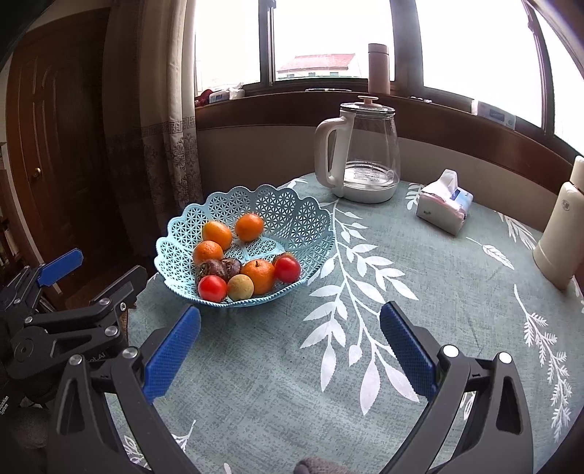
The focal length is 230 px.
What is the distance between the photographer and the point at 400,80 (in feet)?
1.71

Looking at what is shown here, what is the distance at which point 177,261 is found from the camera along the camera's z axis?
0.26 meters

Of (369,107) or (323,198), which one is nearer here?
(369,107)

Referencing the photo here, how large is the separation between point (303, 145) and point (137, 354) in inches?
28.27

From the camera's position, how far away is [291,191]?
1.065 ft

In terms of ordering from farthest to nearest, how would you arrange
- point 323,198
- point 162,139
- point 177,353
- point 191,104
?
point 162,139
point 191,104
point 323,198
point 177,353

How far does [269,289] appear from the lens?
0.24 m

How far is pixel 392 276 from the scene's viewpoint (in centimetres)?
26.1

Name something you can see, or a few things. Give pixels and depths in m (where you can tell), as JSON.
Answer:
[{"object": "blue lattice basket", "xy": [292, 215], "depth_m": 0.325}, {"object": "glass kettle", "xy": [365, 157]}, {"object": "table", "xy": [256, 383], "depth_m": 0.165}]

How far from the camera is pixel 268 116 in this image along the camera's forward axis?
0.69m

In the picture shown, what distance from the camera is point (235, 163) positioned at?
0.86 m

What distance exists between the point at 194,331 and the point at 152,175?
1.07 meters

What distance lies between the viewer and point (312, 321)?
22.2cm

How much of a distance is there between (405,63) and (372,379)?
813mm

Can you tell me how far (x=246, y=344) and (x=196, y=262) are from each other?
11.8 cm

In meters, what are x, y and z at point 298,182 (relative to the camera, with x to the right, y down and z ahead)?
(0.019, -0.131, 0.495)

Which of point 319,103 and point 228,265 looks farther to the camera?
point 319,103

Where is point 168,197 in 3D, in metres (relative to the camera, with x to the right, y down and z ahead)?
(-0.612, -0.220, 0.992)
